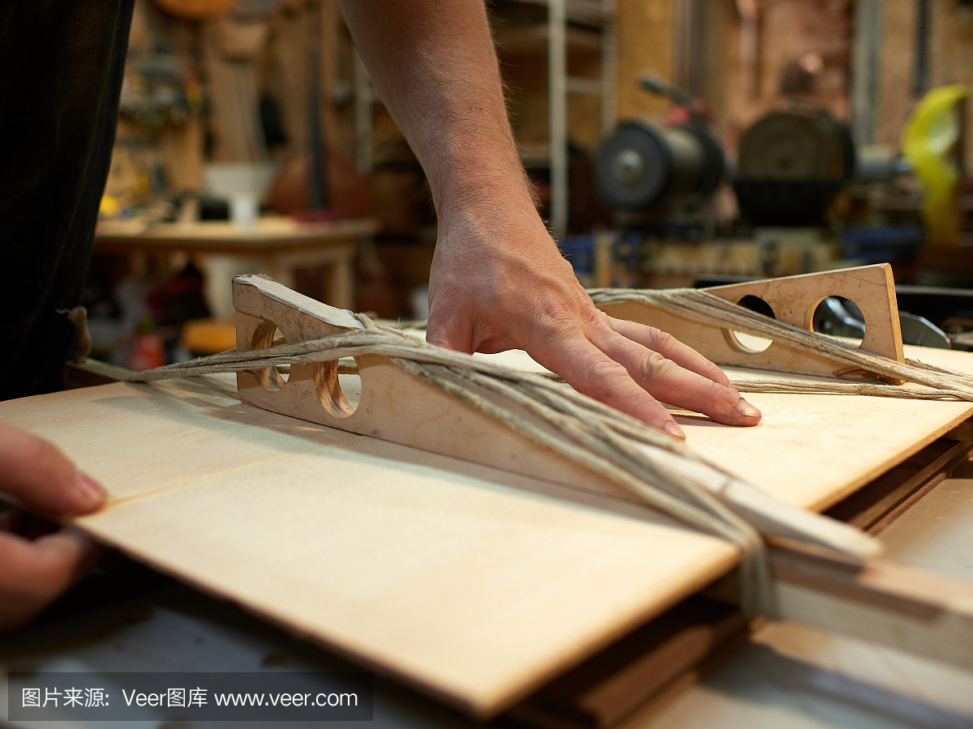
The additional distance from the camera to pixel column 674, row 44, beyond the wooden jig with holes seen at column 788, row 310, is 2.2 m.
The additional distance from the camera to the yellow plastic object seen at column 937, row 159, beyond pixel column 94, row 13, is 1.3 m.
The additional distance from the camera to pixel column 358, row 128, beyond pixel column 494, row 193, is 2.3 m.
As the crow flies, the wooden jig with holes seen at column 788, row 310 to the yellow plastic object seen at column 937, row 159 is 1.5 m.
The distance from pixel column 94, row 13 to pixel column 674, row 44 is 2.4 m.
